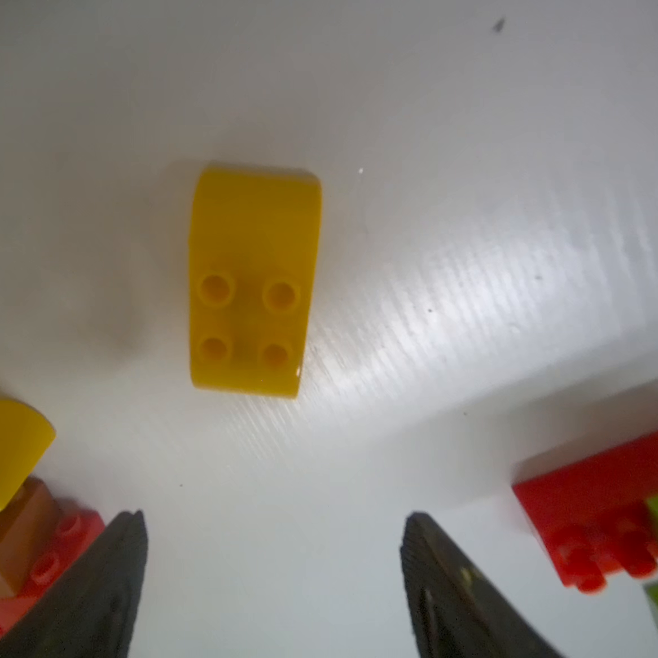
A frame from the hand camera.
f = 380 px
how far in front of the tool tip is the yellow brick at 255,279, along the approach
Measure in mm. ~27 mm.
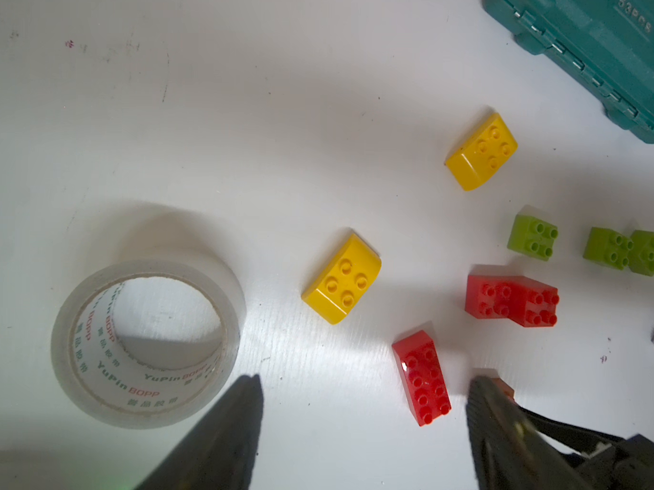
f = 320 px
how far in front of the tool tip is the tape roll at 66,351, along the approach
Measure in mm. ~58 mm.
